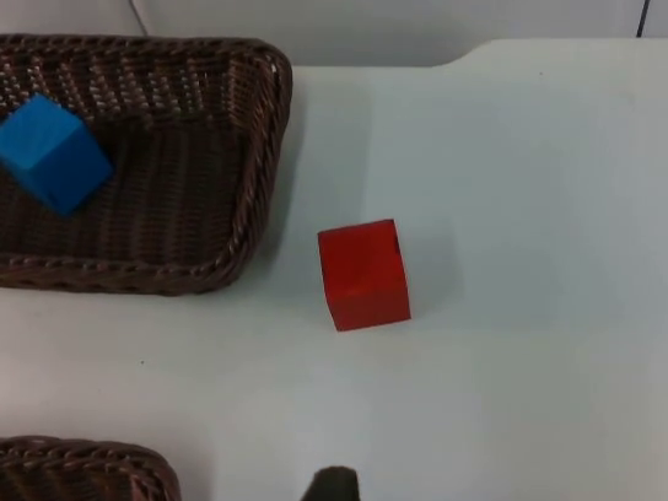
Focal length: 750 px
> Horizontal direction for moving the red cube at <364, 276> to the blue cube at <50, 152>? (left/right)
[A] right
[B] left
[B] left
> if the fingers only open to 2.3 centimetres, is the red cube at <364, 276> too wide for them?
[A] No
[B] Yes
[B] Yes
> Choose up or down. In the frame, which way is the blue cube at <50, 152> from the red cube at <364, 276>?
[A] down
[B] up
[B] up
